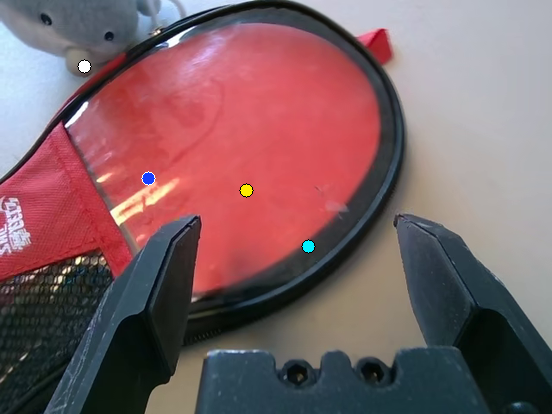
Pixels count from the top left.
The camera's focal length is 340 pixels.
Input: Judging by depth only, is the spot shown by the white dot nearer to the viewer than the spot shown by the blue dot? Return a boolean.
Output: false
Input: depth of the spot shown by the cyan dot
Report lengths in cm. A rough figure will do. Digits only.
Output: 14
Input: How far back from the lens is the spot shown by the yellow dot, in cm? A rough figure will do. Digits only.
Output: 15
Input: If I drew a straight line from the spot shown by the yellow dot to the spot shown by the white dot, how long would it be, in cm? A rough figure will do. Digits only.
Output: 13
